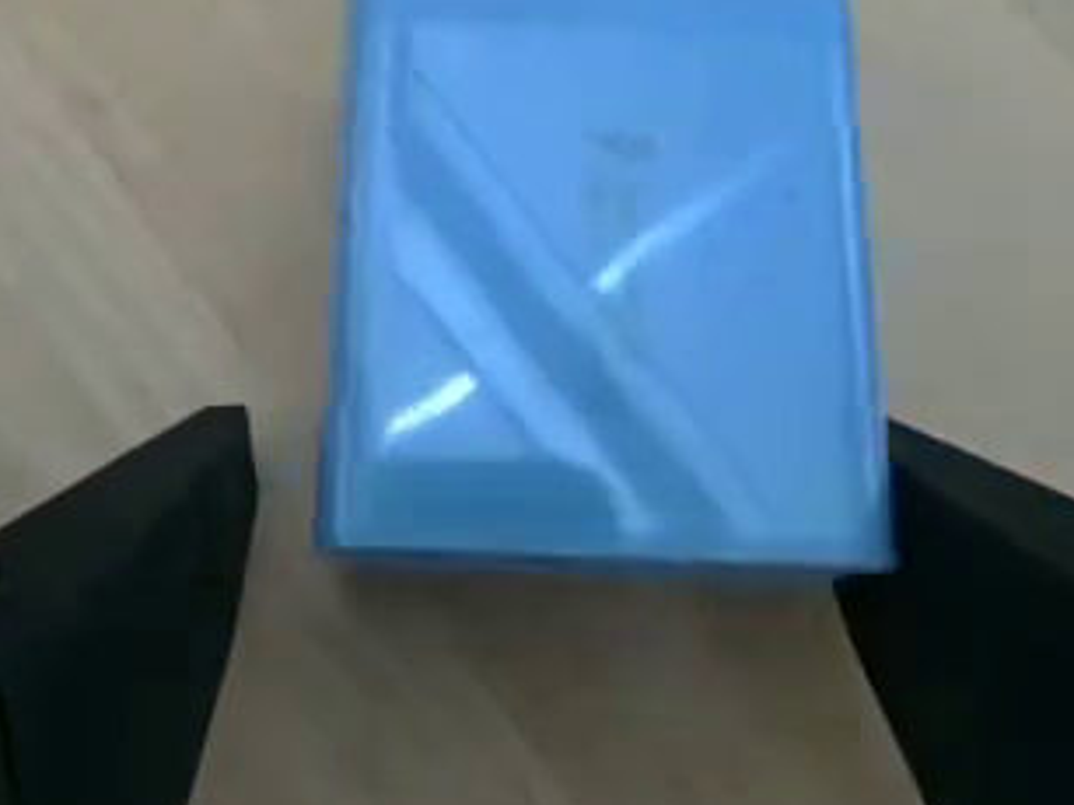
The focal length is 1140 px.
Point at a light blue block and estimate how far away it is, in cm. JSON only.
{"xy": [606, 253], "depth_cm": 8.6}
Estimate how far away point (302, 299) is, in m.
0.119
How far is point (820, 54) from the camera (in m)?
0.091
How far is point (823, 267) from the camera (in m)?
0.086
